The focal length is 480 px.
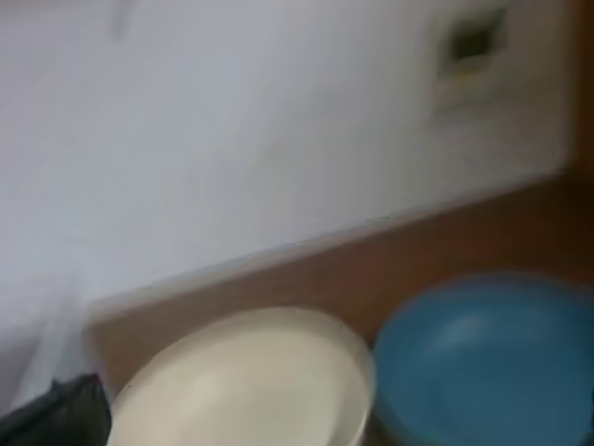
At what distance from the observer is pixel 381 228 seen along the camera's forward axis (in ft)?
2.11

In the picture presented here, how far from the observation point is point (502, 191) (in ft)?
2.19

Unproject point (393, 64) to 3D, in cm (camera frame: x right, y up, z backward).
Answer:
(12.1, 19.9, -59.3)

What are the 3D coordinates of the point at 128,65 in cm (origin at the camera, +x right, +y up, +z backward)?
(-18.4, 17.3, -54.5)

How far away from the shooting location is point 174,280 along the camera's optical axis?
0.65 m

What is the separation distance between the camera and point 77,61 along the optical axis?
1.757 ft

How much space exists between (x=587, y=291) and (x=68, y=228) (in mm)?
581

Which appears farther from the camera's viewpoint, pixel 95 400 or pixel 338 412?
pixel 338 412

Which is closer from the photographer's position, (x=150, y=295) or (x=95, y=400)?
(x=95, y=400)

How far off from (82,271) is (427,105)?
1.611ft

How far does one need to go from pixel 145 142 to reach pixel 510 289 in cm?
43.1

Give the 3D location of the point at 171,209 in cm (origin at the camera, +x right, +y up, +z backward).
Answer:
(-15.6, 1.7, -61.7)

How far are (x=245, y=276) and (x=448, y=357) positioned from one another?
28.8 centimetres

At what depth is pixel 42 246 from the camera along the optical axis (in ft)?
1.99

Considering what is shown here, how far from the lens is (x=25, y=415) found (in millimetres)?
77

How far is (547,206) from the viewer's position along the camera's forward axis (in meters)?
0.60

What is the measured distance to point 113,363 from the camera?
0.51 metres

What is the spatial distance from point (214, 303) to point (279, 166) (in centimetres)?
18.8

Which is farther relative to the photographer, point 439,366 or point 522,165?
point 522,165

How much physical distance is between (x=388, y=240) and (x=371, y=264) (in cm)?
5.6

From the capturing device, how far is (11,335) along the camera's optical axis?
417 mm

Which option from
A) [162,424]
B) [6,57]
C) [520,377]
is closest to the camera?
[520,377]

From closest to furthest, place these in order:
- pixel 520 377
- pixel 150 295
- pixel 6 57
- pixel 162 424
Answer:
1. pixel 520 377
2. pixel 162 424
3. pixel 6 57
4. pixel 150 295
